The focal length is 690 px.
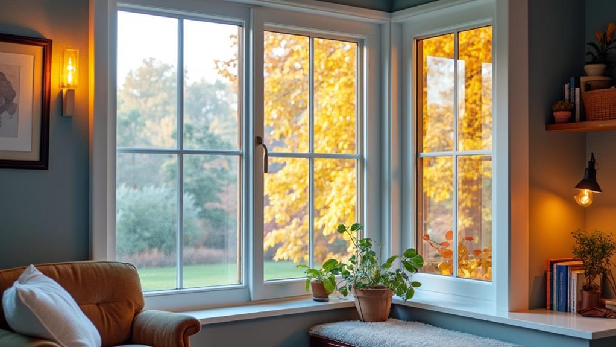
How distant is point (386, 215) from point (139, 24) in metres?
1.84

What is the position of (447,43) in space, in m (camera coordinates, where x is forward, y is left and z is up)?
(3.98, -0.81, 0.76)

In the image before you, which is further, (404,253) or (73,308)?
(404,253)

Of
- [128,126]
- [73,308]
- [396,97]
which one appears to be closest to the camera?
[73,308]

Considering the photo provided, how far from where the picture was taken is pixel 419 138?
416cm

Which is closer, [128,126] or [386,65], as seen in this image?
[128,126]

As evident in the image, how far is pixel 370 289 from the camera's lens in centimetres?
376

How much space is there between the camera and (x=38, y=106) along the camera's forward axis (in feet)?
10.3

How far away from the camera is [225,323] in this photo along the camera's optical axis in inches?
138

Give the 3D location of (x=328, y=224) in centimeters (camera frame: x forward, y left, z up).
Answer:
(412, -13, -31)

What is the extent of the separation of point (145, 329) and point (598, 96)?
8.19ft

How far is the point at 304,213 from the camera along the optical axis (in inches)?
159

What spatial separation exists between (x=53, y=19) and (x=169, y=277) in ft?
4.60

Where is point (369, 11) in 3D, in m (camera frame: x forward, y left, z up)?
(4.12, -0.37, 0.97)

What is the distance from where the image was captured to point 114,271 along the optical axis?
3.13m

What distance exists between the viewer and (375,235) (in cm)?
424

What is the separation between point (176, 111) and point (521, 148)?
182 cm

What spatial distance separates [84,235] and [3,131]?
1.96ft

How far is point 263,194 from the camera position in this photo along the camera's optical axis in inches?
151

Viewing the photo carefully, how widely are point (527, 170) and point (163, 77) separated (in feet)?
6.45

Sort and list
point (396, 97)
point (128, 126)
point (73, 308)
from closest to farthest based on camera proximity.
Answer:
1. point (73, 308)
2. point (128, 126)
3. point (396, 97)

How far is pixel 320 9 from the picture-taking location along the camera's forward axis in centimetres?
396

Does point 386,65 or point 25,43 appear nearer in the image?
point 25,43
